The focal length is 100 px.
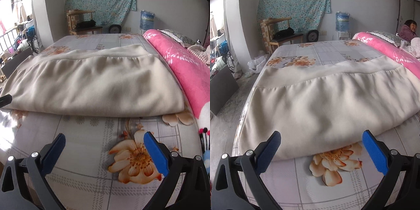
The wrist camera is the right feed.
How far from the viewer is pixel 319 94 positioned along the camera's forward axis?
0.196 metres

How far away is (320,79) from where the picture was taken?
0.698 ft

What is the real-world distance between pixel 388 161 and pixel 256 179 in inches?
3.59

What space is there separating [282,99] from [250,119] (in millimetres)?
79

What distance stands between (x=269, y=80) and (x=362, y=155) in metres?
0.268

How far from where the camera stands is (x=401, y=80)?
22.1 cm

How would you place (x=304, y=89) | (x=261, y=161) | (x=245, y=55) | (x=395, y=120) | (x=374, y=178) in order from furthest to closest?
(x=245, y=55)
(x=304, y=89)
(x=395, y=120)
(x=374, y=178)
(x=261, y=161)

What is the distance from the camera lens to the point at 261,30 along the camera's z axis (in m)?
1.264

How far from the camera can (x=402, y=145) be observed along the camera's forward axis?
0.133 metres

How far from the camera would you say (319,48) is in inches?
18.66

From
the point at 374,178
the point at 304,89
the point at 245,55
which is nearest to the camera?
the point at 374,178

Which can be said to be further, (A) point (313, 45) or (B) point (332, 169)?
(A) point (313, 45)

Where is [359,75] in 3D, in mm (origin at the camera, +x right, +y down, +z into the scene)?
(103, -68, 213)

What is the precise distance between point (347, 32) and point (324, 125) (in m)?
1.954

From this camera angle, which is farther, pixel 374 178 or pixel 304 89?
pixel 304 89

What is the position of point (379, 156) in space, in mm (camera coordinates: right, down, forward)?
(52, 43, 63)

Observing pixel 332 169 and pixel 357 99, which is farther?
pixel 357 99

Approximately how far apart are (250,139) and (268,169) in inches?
2.35

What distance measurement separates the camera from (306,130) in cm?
15.7

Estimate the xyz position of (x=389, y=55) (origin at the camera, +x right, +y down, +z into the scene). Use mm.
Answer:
(407, -277, 398)

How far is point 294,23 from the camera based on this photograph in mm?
1413

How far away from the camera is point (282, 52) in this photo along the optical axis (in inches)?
18.71

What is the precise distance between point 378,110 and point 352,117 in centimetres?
5.5
